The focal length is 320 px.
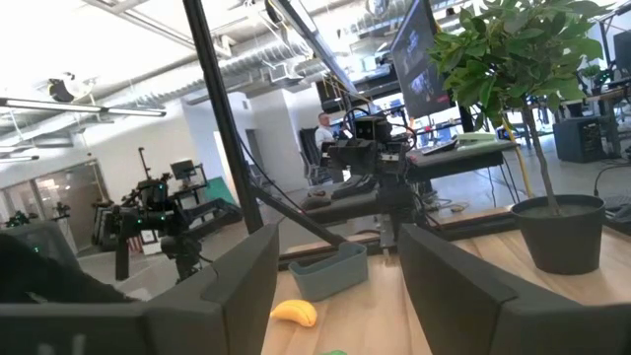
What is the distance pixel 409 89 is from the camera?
1.306 m

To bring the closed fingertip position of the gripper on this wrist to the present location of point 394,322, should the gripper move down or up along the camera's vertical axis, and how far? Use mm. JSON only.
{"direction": "down", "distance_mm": 196}

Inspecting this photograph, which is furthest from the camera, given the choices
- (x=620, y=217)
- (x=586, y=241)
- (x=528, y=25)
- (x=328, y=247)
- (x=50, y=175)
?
(x=50, y=175)

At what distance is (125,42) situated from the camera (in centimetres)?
379.8

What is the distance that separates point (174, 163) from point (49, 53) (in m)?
2.017

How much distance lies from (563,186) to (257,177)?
340.1 cm

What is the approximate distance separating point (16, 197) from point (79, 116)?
4.994 feet

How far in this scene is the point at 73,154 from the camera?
16.096 ft

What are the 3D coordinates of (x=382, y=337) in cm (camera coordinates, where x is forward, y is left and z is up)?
(45.1, -9.8, -22.4)

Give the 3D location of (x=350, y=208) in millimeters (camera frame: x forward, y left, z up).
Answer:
(1109, -130, -100)

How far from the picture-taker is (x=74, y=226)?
4.904m

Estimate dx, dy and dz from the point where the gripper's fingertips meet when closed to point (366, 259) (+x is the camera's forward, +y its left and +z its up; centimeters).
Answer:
(52.4, -9.5, -14.0)

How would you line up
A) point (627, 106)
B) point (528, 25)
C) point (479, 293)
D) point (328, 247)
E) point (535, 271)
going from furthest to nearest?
point (627, 106)
point (328, 247)
point (535, 271)
point (528, 25)
point (479, 293)

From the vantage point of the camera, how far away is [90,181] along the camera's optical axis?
4932mm

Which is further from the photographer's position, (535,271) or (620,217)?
(620,217)

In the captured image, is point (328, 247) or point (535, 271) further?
point (328, 247)

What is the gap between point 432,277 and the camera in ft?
0.272

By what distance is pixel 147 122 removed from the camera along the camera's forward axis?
5061 millimetres

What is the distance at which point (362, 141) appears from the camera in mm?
607

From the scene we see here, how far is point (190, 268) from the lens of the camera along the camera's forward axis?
2.916 feet

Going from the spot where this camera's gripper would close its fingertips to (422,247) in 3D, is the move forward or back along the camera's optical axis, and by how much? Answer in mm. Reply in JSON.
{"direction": "back", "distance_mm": 22}

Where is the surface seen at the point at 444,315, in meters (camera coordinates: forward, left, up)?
(0.078, -0.032, -0.033)

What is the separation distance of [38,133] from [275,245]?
6.315 metres

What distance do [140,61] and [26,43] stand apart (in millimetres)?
1170

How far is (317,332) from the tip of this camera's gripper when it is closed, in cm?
45.4

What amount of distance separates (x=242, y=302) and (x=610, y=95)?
4.816 meters

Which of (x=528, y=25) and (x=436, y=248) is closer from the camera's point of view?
(x=436, y=248)
